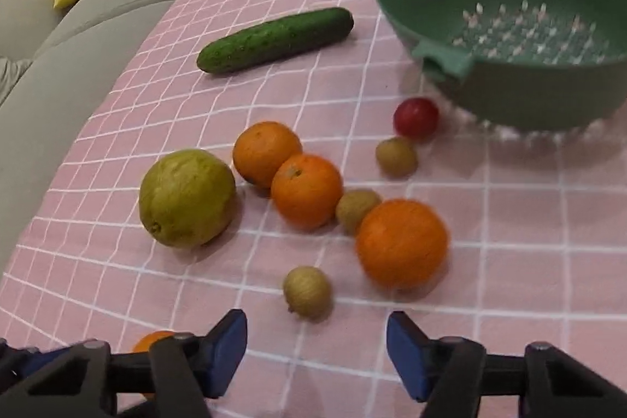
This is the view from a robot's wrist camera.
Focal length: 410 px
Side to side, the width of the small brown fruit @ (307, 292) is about 3 cm.
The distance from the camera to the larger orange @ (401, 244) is 19 cm.
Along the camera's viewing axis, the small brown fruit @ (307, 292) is 21 cm out.
